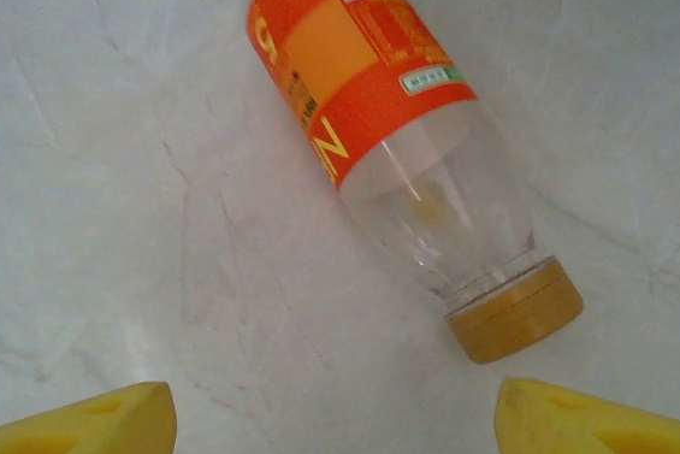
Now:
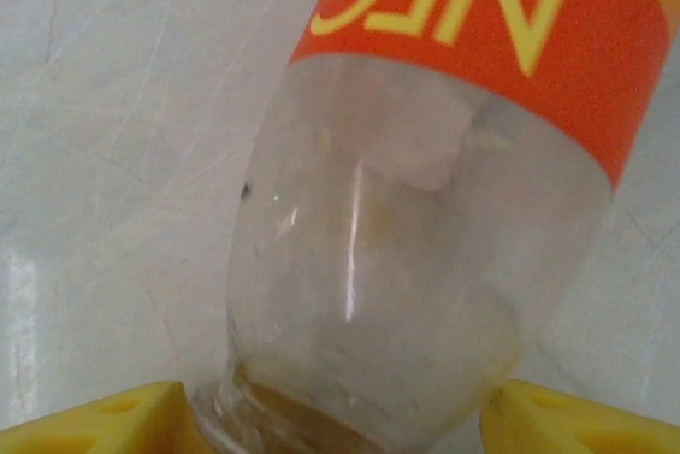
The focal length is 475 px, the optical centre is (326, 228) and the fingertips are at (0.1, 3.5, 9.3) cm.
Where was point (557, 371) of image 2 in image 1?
[578, 222]
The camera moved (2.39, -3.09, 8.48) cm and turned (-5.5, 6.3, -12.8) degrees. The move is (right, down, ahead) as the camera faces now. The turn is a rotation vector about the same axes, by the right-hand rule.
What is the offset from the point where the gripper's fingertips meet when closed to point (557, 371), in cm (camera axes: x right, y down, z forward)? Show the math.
Match in image 1: (578, 222)
Lens distortion: small
Without the rotation = (578, 222) rotated by (5.5, -6.3, 12.8) degrees = (515, 226)
Shift in y = 226 − 371 = -145 px
Pixels from centre = 226 − 228 = -2 px
Depth = (focal length × move down − pixels from centre × move ahead) / shift = (475 × (-3.09) − (-2) × 8.48) / (-145) = (-1467.75 − (-16.96)) / (-145) = -1450.79 / (-145) = 10.0 cm
Right of the camera = (x − centre x) × depth / focal length = (557 − 326) × 10.0 / 475 = 4.9 cm
Down from the camera = (y − centre y) × depth / focal length = (371 − 228) × 10.0 / 475 = 3.0 cm
From the fingertips = (right, down, depth) − fingertips = (4.9, 3.0, 10.0) − (0.1, 3.5, 9.3) = (4.8, -0.5, 0.7) cm
Between the fingers? maybe
